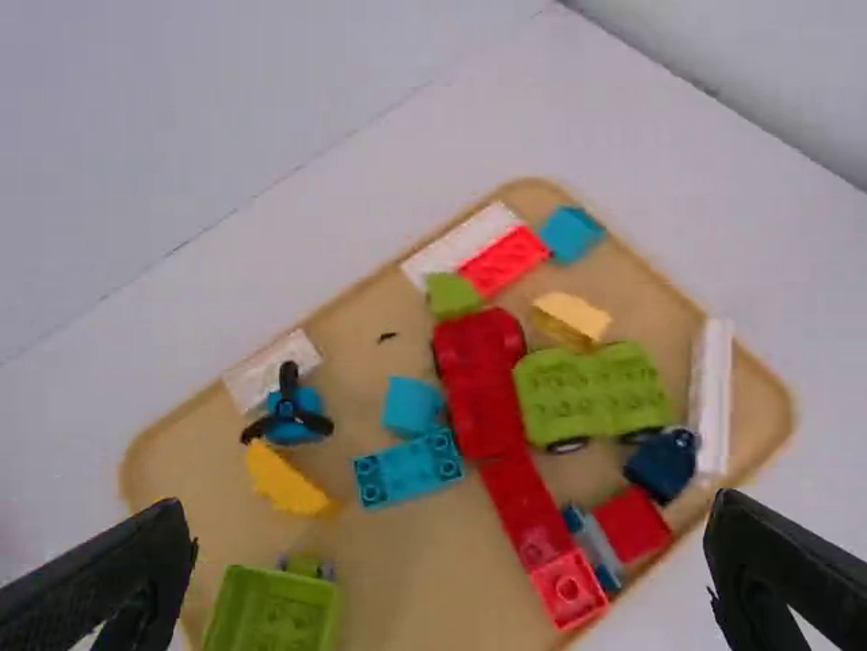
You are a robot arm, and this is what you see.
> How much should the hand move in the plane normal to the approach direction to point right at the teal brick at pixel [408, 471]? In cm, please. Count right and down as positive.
[-2.3, 14.5]
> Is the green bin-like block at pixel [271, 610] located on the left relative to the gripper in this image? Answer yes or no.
Yes.
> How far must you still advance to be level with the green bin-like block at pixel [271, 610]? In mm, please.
124
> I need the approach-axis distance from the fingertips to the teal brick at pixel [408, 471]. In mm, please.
181
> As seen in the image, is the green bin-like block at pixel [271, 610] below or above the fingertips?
Below.
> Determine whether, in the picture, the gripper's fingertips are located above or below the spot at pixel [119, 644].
Above.
